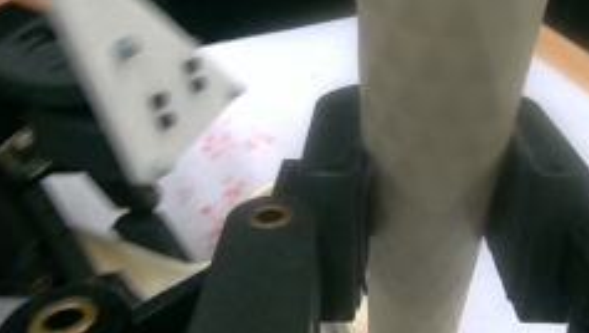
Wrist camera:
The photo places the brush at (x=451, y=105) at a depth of 2.7 inches.
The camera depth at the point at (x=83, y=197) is 12.6 inches.
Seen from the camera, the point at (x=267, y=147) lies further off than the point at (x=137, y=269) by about 4.0 inches.
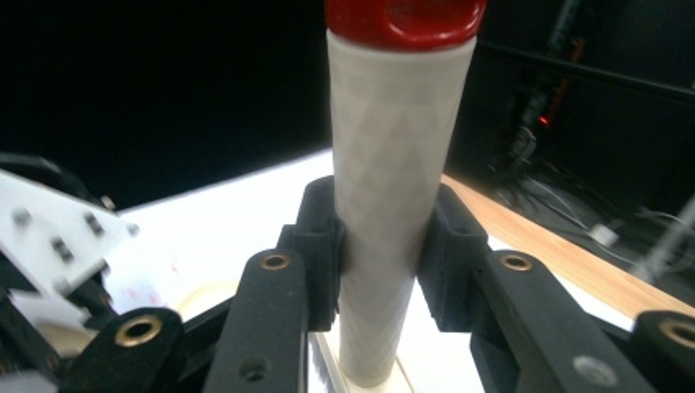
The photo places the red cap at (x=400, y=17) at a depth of 2.1 inches.
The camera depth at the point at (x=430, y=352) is 11.3 inches.
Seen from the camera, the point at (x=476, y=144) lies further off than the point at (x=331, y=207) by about 55.2 inches.
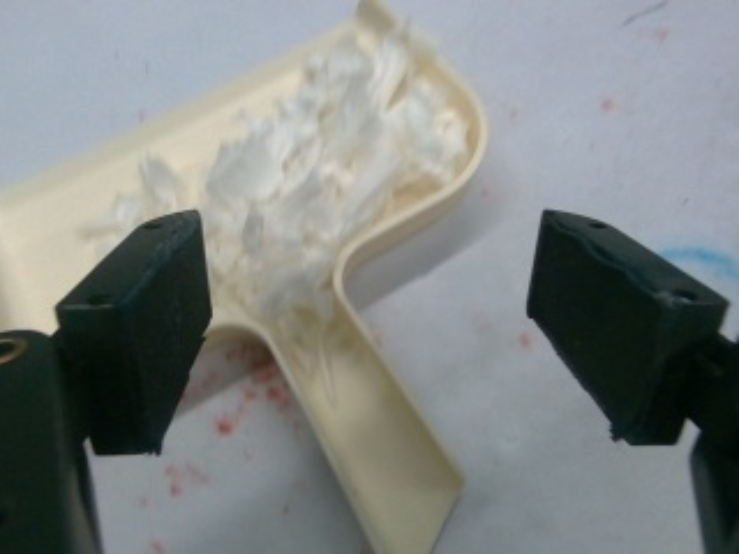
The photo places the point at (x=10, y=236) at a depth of 7.0 inches.
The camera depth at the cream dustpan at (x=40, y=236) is 6.9 inches.
